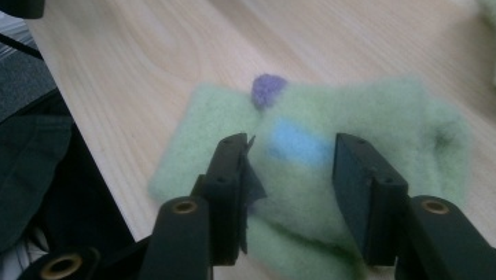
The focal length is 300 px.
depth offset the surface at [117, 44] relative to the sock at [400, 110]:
0.06 meters
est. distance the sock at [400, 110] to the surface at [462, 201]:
0.04 meters
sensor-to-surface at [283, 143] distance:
0.11 meters
